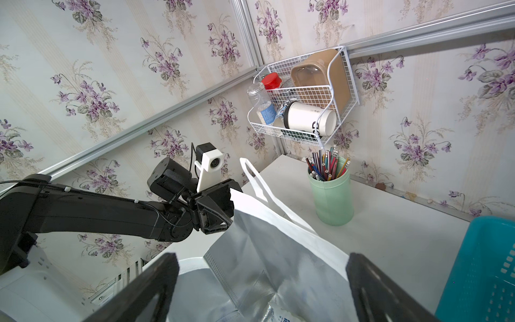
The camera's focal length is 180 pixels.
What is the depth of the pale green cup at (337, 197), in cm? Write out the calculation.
Real size ≈ 9.4 cm
Edge pixels: (314, 201), (351, 195)
Size in pixels = √((351 - 314)² + (201 - 195)²) = 37 px
Distance = focal length · real size / size in pixels = 180 · 9.4 / 37 = 45.7 cm
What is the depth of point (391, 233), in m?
0.444
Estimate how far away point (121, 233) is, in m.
0.315
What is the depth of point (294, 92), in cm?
52.9
